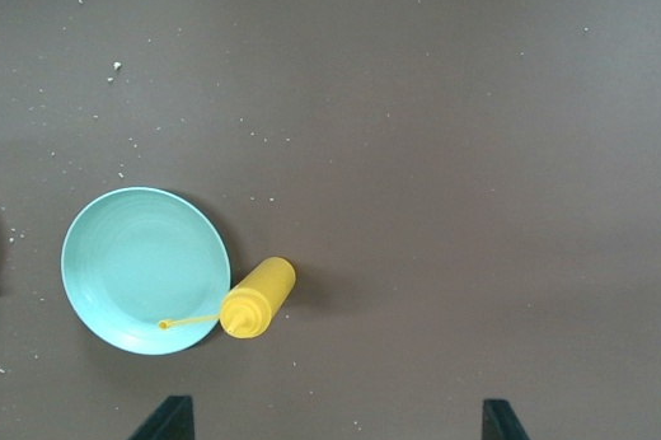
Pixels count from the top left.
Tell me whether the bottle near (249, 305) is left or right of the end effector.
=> left
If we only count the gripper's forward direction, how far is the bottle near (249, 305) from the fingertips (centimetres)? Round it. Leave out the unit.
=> 27
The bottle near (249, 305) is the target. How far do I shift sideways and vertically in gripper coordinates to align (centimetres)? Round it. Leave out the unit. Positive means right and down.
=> -10, 4
